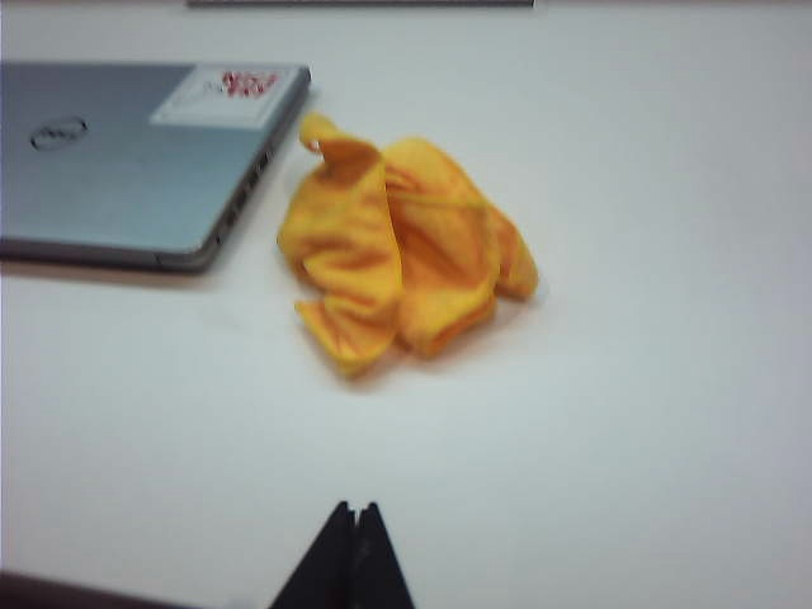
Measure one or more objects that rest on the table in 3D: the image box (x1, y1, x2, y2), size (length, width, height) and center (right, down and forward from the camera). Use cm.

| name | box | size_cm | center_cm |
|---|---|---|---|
| yellow cloth | [278, 113, 538, 376] | [16.7, 11.4, 5.1] | [-1.7, -4.6, 33.1] |

